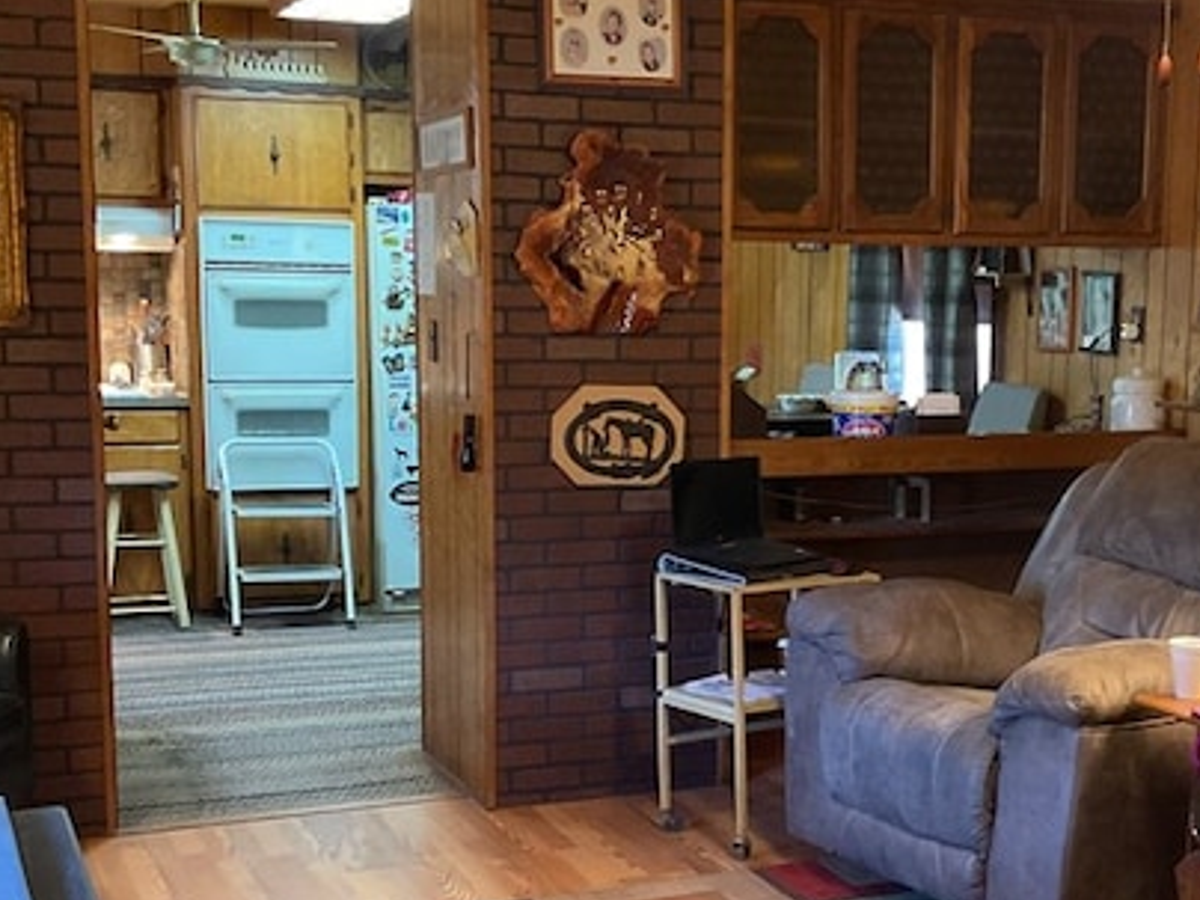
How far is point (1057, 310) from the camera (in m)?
6.641
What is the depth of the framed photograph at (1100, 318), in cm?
636.7
